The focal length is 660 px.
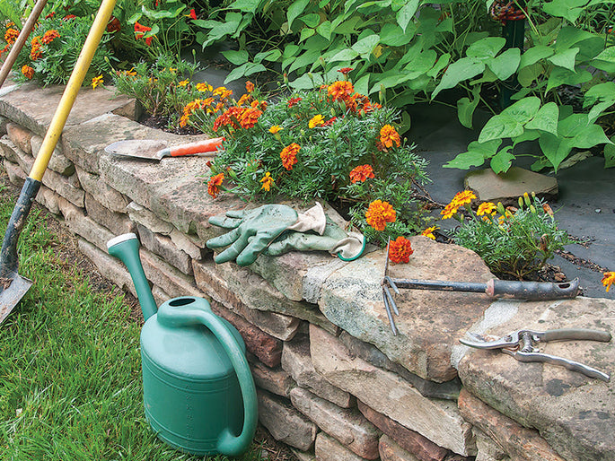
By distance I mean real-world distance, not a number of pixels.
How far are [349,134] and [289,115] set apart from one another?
10.6 inches

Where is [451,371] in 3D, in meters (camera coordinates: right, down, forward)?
(0.32, 0.32, 1.50)

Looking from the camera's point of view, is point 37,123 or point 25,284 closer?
point 25,284

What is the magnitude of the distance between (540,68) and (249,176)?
1022 mm

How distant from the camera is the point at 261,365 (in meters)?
2.08

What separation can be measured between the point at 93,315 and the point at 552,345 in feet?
5.45

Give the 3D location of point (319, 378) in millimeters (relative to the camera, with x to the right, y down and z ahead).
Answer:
(32, 421, 1869)

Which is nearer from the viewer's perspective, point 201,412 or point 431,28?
point 201,412

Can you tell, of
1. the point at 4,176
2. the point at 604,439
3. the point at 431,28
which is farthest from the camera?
the point at 4,176

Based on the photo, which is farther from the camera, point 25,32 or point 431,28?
point 25,32

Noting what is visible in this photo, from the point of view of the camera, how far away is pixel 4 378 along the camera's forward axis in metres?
2.10

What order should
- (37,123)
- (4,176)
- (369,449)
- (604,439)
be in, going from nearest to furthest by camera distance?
1. (604,439)
2. (369,449)
3. (37,123)
4. (4,176)

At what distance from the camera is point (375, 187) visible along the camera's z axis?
6.46 feet

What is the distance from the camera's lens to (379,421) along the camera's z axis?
176cm

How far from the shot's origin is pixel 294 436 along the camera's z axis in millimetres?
2018

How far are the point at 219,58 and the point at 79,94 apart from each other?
701 millimetres

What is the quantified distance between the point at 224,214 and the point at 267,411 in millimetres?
642

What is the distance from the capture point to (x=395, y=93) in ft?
7.81

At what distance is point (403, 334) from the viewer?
5.02ft

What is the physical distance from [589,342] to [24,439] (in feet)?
5.03

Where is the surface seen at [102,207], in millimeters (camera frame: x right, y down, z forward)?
(-846, -95, 2664)

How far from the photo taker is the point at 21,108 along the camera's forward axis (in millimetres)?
2905

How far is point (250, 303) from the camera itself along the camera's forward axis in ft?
6.39
